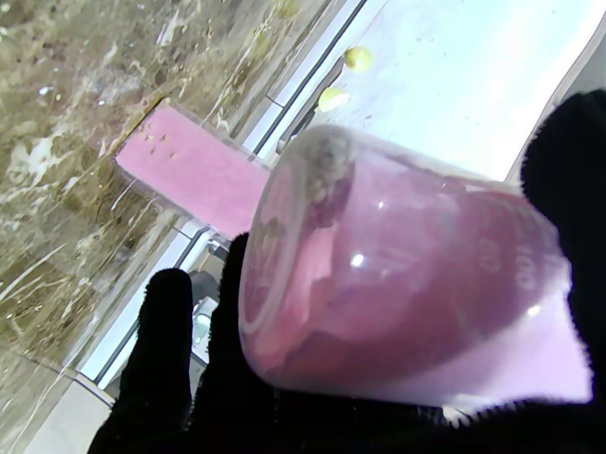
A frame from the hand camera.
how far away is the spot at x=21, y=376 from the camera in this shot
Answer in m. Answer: Somewhere near 0.294 m.
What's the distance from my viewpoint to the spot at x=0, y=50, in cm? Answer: Roughly 11.5 cm from the viewpoint.
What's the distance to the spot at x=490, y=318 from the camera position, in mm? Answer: I'd estimate 77 mm.
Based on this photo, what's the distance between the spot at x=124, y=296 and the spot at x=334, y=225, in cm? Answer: Looks like 43.5 cm.
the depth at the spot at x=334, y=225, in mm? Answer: The depth is 72 mm.
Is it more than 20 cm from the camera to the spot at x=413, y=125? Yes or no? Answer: yes
